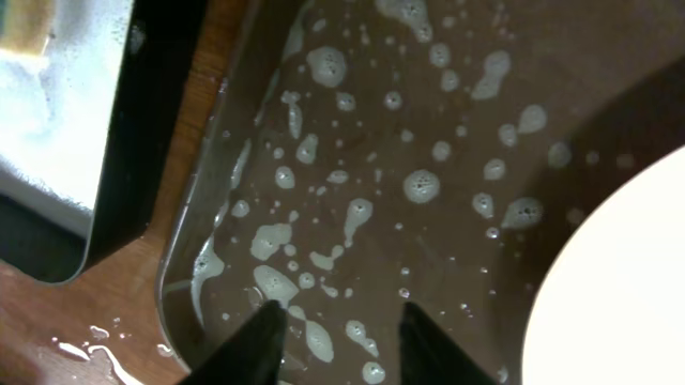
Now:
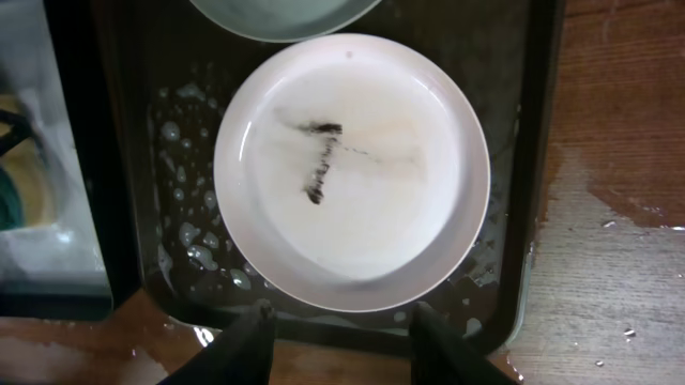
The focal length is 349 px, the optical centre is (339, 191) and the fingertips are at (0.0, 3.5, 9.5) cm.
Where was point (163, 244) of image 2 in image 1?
[215, 239]
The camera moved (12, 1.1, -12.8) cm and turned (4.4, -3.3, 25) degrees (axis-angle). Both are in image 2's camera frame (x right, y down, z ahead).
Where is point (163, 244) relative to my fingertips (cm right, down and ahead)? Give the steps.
Same point in image 1: (215, 239)
Lens distortion: small
Corrected for the turn = (215, 239) rotated by (-4.4, 3.3, -25) degrees = (272, 309)
Disparity in x = 272 - 163 = 109 px
Pixels from centre = 272 - 339 = -67 px
Depth = (focal length · move right - pixels from centre · move ahead) / disparity = (349 · 12 - (-67) · (-12.8)) / 109 = (4188 - 857.6) / 109 = 3330.4 / 109 = 30.6 cm
Right of the camera ≈ -15.6 cm
Down from the camera ≈ 4.7 cm
Offset = (right, down, depth) - fingertips = (-15.6, 4.7, 30.6) - (0.0, 3.5, 9.5) = (-15.6, 1.2, 21.1) cm
Would closing now pinch that exact spot? no
